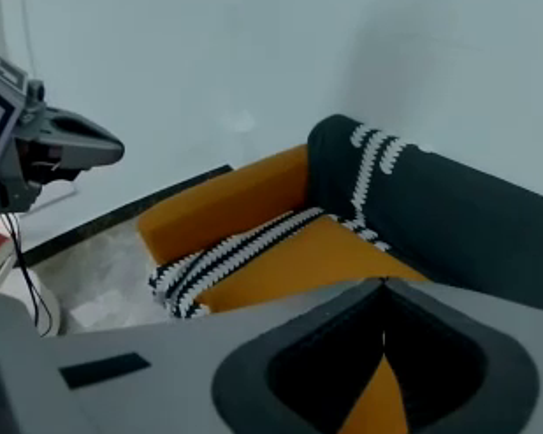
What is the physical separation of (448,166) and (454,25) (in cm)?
34.5

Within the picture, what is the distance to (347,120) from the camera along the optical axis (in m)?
0.79

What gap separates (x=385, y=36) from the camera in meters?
0.53

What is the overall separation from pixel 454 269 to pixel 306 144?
0.62 meters

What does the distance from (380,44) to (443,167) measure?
0.38 meters

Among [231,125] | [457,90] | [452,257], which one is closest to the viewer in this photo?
[457,90]

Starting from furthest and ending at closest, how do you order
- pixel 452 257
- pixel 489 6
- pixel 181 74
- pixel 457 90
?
1. pixel 181 74
2. pixel 452 257
3. pixel 457 90
4. pixel 489 6

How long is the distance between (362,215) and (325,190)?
0.16 meters

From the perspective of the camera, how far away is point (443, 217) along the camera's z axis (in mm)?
555

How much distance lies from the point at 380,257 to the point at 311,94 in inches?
24.70

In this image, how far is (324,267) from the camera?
59.8 cm

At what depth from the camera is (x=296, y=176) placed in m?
0.89

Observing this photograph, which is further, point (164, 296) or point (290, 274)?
point (164, 296)

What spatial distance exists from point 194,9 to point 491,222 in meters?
1.52

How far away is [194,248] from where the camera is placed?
32.14 inches

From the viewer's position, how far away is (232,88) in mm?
1394

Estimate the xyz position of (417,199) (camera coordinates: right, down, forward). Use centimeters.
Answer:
(36.1, -3.2, 60.5)

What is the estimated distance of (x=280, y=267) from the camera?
0.62m

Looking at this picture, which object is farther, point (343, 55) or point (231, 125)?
point (231, 125)

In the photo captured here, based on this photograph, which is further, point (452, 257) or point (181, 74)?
point (181, 74)

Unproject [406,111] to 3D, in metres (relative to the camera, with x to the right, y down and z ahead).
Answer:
(0.342, -0.272, 0.591)

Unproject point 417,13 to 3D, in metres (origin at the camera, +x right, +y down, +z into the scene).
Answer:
(0.304, -0.472, 0.428)

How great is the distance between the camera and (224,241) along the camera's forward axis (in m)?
0.85
